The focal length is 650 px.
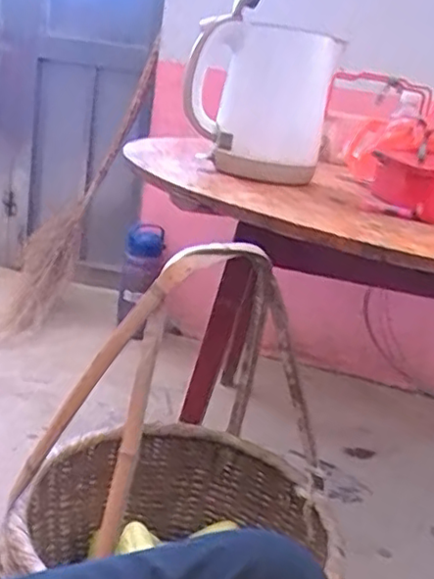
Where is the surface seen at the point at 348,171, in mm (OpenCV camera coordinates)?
(239, -214, 1183)

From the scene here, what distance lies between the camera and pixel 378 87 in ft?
4.719

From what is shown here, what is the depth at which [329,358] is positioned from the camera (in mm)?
1906

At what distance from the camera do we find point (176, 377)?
1.645 m

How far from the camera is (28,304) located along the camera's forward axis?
6.059 feet

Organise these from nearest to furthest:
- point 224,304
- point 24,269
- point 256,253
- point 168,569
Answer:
point 168,569 < point 256,253 < point 224,304 < point 24,269

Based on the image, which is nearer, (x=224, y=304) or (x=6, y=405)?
(x=224, y=304)

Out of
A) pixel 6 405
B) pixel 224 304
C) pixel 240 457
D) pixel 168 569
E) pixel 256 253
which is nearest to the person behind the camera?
pixel 168 569

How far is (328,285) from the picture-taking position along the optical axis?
5.769 ft

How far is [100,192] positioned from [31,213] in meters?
0.280

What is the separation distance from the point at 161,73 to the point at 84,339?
2.465 feet

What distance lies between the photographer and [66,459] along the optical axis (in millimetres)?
871

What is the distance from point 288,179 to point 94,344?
3.203 ft

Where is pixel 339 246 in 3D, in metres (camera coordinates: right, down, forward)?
(0.130, -0.046, 0.692)

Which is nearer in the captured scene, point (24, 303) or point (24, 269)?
point (24, 303)

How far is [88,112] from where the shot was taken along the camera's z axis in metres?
1.901

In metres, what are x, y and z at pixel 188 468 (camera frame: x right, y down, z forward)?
(-0.042, 0.264, 0.954)

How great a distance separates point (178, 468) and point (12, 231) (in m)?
1.411

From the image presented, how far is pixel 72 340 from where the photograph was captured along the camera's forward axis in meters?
1.806

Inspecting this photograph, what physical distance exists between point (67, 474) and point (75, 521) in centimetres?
7.5

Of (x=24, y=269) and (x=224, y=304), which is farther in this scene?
(x=24, y=269)

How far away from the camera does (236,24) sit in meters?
0.902

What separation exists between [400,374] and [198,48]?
122.1 cm
